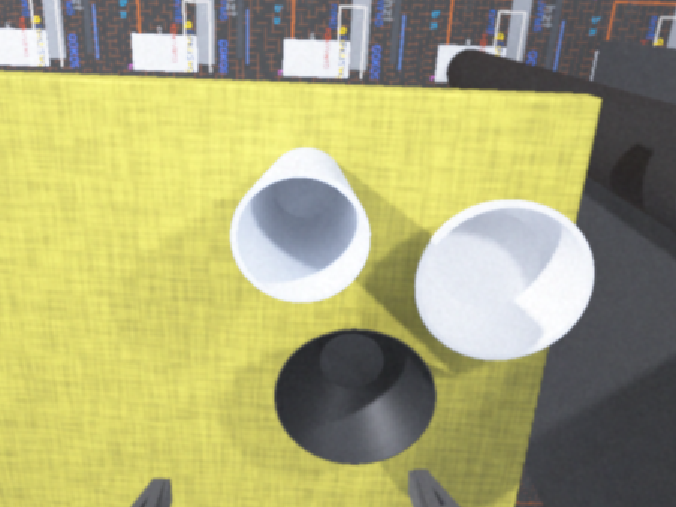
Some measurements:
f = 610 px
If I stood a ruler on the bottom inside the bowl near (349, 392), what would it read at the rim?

5.3 centimeters

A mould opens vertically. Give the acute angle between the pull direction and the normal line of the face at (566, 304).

72 degrees

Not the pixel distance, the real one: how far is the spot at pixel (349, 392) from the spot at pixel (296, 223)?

15.9 centimeters

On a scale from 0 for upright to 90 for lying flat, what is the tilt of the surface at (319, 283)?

6 degrees

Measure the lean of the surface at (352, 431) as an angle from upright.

32 degrees

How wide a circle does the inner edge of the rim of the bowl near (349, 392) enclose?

11.8 centimeters

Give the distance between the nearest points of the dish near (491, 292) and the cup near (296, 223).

5.7 centimeters

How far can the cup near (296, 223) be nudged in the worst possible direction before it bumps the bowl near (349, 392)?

6.1 centimeters

